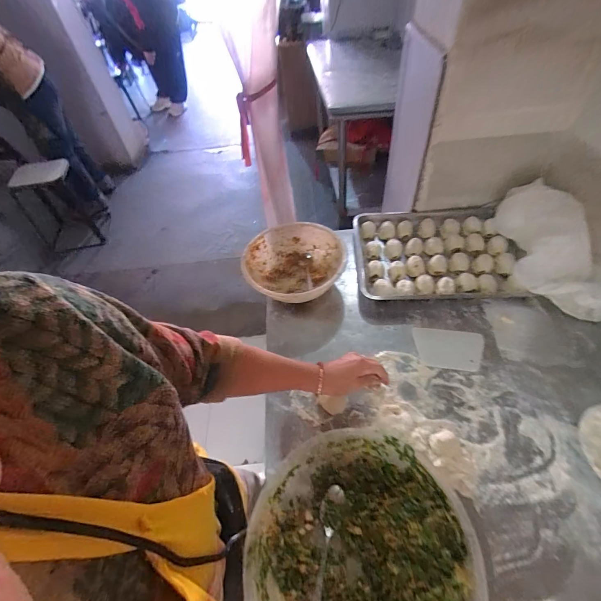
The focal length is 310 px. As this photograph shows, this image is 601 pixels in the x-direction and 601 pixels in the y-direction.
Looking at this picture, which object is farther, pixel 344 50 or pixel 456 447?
pixel 344 50

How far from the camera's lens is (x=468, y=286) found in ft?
2.451

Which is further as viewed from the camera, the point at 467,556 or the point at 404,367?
the point at 404,367

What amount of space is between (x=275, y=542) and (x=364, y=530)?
0.133 m

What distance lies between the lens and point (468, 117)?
71.8cm

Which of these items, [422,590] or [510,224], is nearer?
[422,590]

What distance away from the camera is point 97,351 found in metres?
0.219

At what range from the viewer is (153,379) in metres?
0.254

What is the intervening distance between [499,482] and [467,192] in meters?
0.748

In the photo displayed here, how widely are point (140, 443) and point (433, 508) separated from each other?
0.415 meters

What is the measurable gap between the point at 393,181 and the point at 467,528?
1561 millimetres

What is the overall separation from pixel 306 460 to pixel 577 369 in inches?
22.60

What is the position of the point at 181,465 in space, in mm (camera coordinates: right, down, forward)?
(-105, 147, 288)

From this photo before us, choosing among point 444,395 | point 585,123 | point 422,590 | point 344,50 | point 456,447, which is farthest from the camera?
point 344,50

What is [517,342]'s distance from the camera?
2.141 feet

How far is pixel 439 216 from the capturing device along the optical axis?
90.5cm

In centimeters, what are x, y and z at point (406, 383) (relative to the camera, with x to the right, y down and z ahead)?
(22.2, 17.2, 63.2)

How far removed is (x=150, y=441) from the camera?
0.827 feet

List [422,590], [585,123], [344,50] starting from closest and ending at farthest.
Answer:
1. [422,590]
2. [585,123]
3. [344,50]

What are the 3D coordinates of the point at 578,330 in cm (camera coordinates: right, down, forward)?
(61.2, 6.5, 64.4)

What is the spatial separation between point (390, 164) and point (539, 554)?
153.5 centimetres

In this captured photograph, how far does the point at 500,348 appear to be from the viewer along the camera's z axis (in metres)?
0.647

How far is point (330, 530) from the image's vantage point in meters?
0.489
